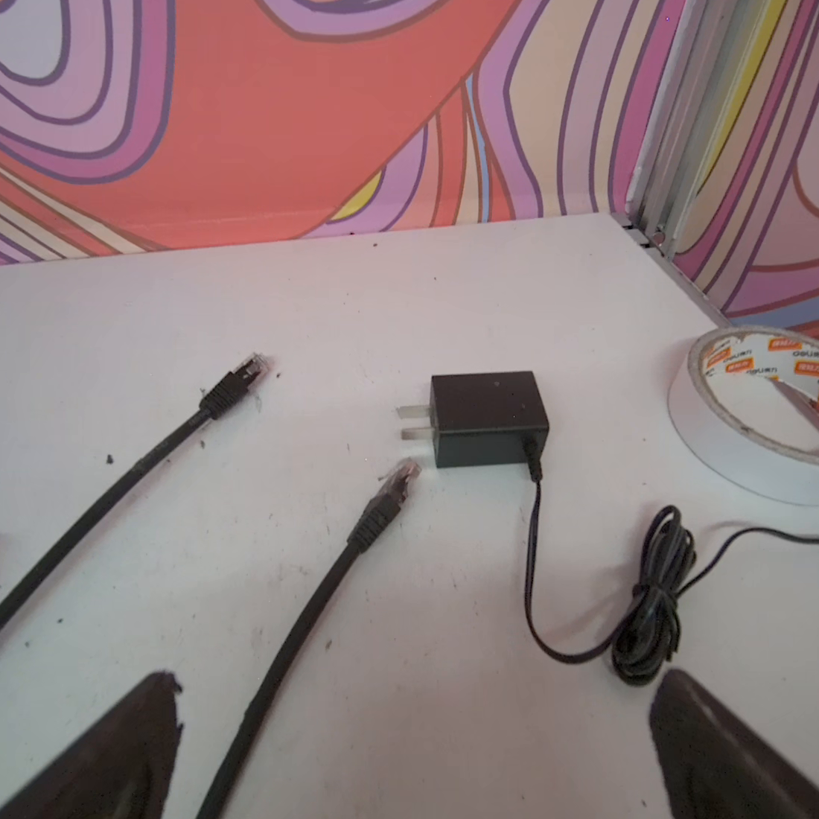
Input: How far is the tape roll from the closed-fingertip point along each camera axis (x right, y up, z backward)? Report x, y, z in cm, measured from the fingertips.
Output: [19.0, 8.0, -16.5]
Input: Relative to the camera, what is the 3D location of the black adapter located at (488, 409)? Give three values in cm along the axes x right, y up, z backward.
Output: [3.6, 0.2, -22.0]
